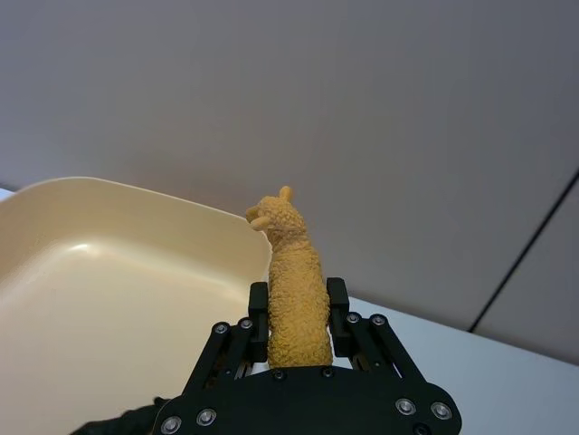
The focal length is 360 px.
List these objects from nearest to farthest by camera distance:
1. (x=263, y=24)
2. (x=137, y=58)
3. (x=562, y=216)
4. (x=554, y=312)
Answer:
(x=263, y=24)
(x=562, y=216)
(x=137, y=58)
(x=554, y=312)

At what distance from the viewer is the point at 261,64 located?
0.867ft

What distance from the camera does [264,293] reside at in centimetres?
16.0

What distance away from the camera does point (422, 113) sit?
0.25m

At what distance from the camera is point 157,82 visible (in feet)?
0.98

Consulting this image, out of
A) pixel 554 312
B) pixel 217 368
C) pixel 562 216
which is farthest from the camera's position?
pixel 554 312

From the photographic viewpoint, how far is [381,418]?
0.331ft

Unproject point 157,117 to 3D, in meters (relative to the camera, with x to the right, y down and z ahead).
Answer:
(-0.118, -0.091, 0.321)

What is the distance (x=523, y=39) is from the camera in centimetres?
20.8

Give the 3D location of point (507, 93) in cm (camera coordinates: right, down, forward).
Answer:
(14.2, -8.0, 22.9)

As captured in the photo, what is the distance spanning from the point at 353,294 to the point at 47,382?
28.1cm

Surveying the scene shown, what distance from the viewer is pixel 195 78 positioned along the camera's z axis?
28.7cm

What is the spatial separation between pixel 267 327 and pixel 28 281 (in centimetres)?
29.8

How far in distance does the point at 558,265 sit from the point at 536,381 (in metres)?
0.11

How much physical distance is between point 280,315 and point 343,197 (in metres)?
0.18

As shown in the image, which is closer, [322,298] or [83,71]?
[322,298]

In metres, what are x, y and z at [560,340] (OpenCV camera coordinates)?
(0.259, 0.116, 0.336)

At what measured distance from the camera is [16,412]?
0.25 m

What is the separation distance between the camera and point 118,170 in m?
0.38

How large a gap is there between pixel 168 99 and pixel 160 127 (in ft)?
0.10

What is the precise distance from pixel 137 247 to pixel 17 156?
189 millimetres

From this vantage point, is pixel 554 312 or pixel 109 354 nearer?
pixel 109 354

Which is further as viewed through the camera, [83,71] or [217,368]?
[83,71]
